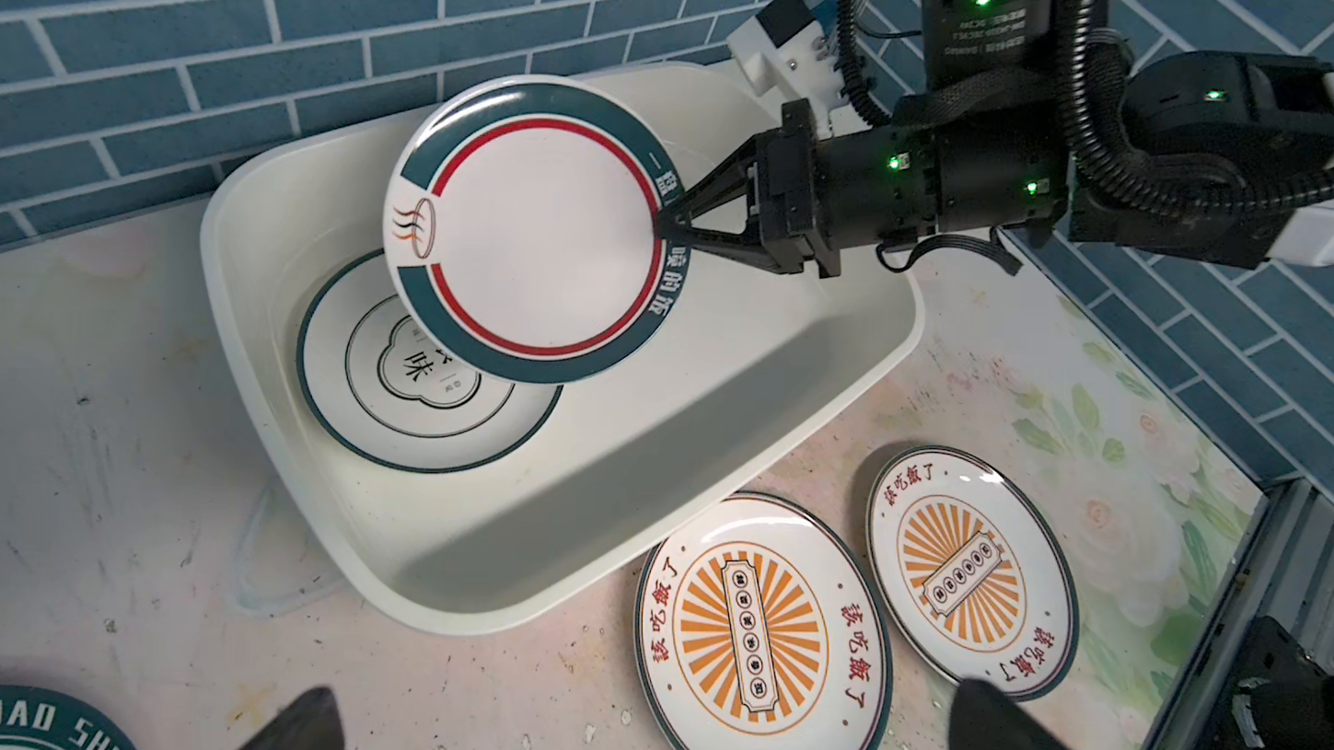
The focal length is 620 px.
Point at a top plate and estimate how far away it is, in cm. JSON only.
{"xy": [539, 281], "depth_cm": 36.8}
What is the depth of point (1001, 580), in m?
0.495
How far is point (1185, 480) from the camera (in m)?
0.613
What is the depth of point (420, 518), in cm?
39.5
